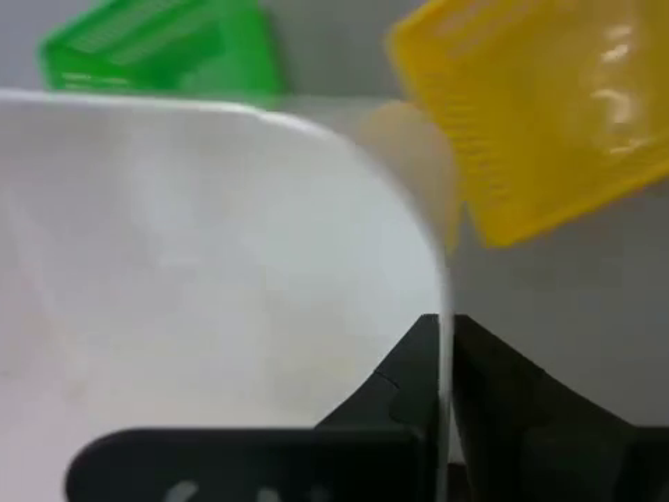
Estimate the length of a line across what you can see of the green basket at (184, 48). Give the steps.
Actual size ~ 15.5 cm
Edge pixels: (41, 52), (273, 52)
Size in the image = 273 - 41 = 232 px
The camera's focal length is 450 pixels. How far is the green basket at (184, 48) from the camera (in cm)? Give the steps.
Distance from the camera = focal length * actual size / size in the image = 450 * 15.5 / 232 = 30.1 cm
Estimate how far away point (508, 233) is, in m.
0.229
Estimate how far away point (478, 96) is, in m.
0.272
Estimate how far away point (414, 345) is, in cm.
8.6
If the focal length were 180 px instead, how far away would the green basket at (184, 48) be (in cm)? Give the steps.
Distance from the camera = focal length * actual size / size in the image = 180 * 15.5 / 232 = 12.0 cm
